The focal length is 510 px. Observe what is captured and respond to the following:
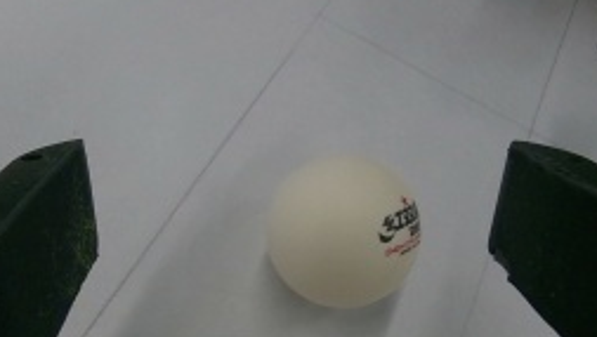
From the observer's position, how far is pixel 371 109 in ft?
0.620

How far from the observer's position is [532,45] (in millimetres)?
230

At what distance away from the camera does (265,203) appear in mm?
158

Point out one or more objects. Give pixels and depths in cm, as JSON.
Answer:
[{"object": "ball", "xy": [343, 234], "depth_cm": 11.8}]

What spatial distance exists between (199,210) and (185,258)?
16mm

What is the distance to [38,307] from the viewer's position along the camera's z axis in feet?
0.252

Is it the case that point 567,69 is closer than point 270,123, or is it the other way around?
point 270,123

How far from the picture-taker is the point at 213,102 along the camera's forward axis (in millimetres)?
174

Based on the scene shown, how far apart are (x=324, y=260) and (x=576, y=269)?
53 mm

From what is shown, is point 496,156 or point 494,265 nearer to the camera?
point 494,265

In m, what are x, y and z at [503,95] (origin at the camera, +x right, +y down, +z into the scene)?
(0.080, -0.028, 0.210)

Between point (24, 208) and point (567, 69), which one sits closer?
point (24, 208)

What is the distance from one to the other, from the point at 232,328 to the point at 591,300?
8.6cm

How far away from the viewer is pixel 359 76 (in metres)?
0.197

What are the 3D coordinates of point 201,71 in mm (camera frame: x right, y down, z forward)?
(-34, -33, 180)

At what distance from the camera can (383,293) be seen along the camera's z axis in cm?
12.5

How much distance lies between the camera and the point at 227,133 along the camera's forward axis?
0.169 metres

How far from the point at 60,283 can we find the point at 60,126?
84 mm
